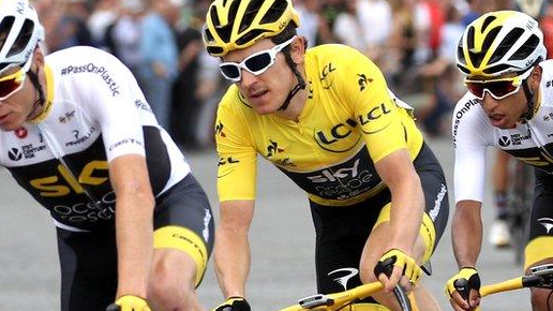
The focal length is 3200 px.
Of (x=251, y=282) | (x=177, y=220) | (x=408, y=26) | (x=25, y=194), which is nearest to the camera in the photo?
(x=177, y=220)

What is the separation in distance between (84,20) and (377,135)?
1075 inches

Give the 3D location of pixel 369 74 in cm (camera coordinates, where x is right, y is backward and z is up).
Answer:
(41, -1416, 36)

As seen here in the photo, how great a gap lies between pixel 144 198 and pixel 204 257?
122cm

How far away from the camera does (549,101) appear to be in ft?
48.8

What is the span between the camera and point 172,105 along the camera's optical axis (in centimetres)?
4486

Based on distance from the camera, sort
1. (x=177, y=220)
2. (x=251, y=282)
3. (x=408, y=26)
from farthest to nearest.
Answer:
1. (x=408, y=26)
2. (x=251, y=282)
3. (x=177, y=220)

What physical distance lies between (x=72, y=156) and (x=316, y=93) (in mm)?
1206

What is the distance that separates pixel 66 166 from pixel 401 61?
1385 inches

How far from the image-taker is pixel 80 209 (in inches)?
562

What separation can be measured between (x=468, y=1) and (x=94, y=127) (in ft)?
105

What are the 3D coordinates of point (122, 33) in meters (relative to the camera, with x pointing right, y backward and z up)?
(-1.96, -40.82, 1.55)

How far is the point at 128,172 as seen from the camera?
41.2 ft

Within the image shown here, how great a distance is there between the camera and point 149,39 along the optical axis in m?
40.8

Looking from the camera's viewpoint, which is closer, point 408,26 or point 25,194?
point 25,194

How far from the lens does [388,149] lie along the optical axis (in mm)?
13676

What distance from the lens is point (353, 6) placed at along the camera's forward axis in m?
47.2

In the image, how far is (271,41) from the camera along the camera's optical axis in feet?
45.2

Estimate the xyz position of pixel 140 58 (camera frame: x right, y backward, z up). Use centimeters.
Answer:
(-174, -4119, 125)

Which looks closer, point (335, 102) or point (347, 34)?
point (335, 102)

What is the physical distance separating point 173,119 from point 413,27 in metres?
4.71

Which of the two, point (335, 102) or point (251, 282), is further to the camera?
point (251, 282)

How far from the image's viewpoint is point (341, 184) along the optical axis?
14775mm
